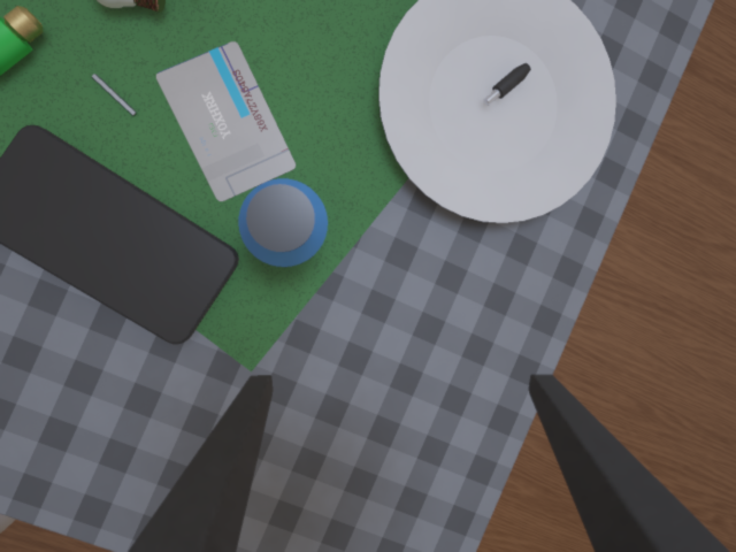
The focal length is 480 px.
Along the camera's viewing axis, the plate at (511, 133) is 32 centimeters out.
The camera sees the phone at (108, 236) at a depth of 28 centimeters.
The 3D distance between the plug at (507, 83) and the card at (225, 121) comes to 18 centimeters.
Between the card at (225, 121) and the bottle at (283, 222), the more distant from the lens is the card.
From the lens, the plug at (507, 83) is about 31 centimeters away.
